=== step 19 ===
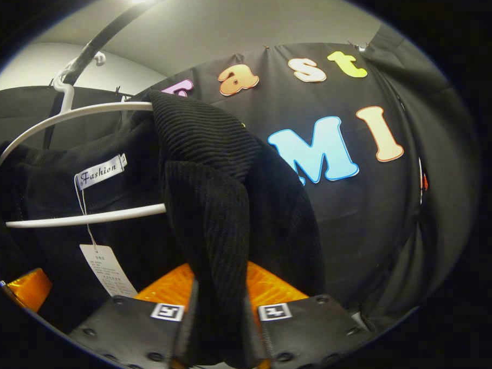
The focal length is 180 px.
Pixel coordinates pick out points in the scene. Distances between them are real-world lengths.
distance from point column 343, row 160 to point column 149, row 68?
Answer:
281.8 cm
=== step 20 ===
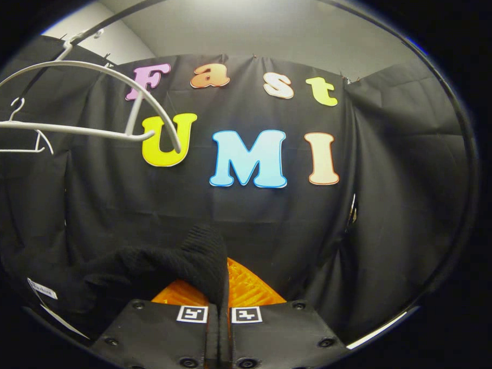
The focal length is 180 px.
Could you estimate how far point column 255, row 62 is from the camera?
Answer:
87.5 cm
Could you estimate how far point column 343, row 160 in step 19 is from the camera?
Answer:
66.6 cm
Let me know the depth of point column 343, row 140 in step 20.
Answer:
81.3 cm
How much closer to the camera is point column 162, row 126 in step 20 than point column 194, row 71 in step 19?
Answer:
12.0 cm
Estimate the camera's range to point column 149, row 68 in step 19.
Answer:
172.9 cm
